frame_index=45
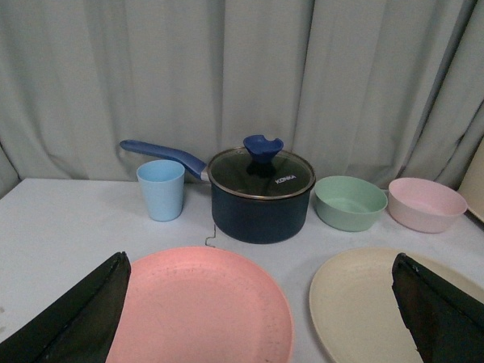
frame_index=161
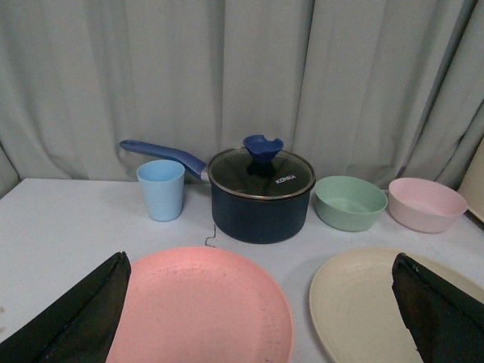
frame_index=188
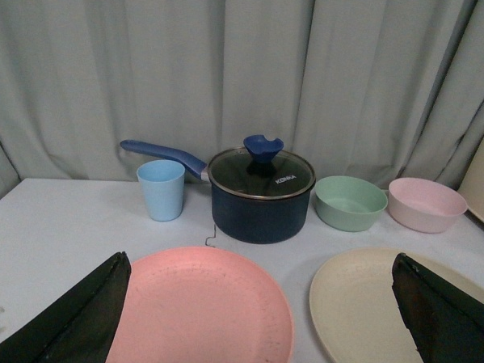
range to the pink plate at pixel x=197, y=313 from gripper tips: 31.4 centimeters.
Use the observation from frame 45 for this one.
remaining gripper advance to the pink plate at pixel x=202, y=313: 18.1 centimeters.
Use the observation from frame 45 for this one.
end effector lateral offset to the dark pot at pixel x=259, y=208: Right 4.1 centimeters.
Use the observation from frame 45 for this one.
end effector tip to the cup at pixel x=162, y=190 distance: 41.6 centimeters.
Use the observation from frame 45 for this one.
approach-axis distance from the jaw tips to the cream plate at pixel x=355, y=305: 19.3 centimeters.
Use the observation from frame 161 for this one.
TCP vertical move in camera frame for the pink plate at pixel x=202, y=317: Down.
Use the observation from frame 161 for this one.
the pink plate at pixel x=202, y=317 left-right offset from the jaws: Left 3.6 centimeters.
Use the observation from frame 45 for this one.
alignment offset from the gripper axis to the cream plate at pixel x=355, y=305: Right 15.2 centimeters and down 25.5 centimeters.
